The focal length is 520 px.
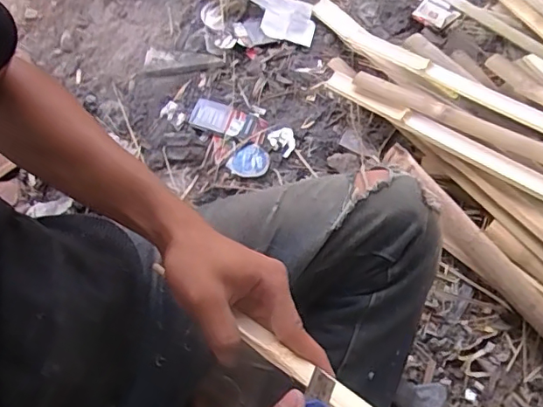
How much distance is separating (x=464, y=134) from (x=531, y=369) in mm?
351

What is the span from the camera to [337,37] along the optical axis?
98.6 centimetres

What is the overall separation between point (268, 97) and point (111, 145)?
552 millimetres

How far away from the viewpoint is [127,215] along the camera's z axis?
16.94 inches

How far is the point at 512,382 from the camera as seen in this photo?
27.91 inches

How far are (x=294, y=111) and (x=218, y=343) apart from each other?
25.25 inches

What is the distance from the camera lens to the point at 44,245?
47.9 centimetres

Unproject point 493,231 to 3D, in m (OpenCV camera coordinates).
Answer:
(0.328, 0.041, 0.767)

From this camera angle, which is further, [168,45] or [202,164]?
[168,45]

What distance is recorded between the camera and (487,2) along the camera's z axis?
1027 millimetres

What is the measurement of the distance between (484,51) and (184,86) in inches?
22.38

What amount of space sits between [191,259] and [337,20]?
0.742 meters

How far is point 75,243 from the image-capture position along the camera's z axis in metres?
0.522

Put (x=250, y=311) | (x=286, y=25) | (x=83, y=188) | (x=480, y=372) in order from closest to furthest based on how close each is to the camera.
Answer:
(x=250, y=311) < (x=83, y=188) < (x=480, y=372) < (x=286, y=25)

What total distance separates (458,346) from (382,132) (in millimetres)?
373

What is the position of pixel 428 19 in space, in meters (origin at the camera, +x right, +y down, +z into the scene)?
(0.305, -0.357, 1.007)

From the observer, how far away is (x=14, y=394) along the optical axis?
414 millimetres

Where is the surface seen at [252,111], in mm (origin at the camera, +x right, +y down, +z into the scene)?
(-35, -168, 944)

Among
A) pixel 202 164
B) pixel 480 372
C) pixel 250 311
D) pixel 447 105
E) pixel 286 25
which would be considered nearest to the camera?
pixel 250 311

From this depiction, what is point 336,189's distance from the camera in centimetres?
56.9

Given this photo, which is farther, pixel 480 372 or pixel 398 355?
pixel 480 372

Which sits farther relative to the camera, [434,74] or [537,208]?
[434,74]

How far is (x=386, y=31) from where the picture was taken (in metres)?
1.010
